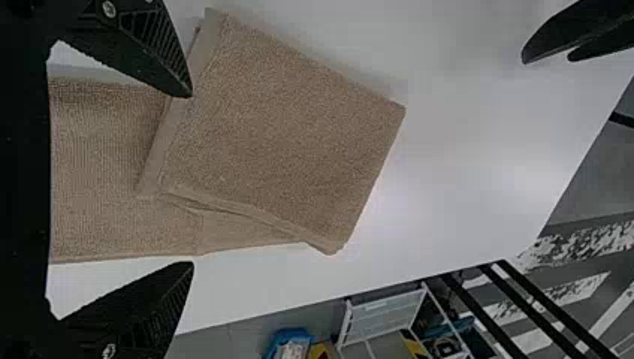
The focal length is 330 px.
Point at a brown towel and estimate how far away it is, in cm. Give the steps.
Pixel: (271, 145)
Endpoints: (172, 100), (370, 185)
Size in pixels = √((370 − 172)² + (185 − 100)²) = 215 px
Physical size ≈ 19.7 cm
Distance = focal length × physical size / size in pixels = 330 × 19.7 / 215 = 30.2 cm
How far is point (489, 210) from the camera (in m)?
0.496
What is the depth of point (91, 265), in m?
0.305
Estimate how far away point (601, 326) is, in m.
4.317
